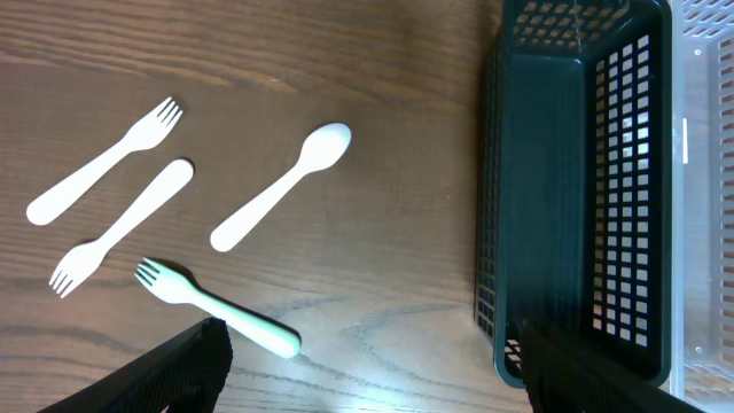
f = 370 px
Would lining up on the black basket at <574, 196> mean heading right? Yes.
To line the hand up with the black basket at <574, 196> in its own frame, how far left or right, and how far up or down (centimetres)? Go 19.3 centimetres to the right and 7.3 centimetres down.
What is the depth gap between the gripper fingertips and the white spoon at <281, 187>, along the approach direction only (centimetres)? 23.9 centimetres along the approach axis.
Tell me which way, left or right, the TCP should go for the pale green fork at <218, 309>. Pretty sure it's left.
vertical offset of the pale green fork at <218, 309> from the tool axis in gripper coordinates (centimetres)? You'd move 15.2 centimetres down.
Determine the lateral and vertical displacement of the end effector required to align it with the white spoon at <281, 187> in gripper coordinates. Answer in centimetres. The in-plane displacement from the gripper axis to the white spoon at <281, 187> amounts to 7.9 centimetres to the left and 6.0 centimetres down.
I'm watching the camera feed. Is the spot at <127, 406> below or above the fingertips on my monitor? The spot at <127, 406> appears below the fingertips in the frame.
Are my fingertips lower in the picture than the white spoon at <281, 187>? Yes.
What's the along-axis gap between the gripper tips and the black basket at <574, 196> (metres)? 0.249 metres in the pointing direction.
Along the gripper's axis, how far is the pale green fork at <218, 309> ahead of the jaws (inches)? Around 7.2 inches to go.
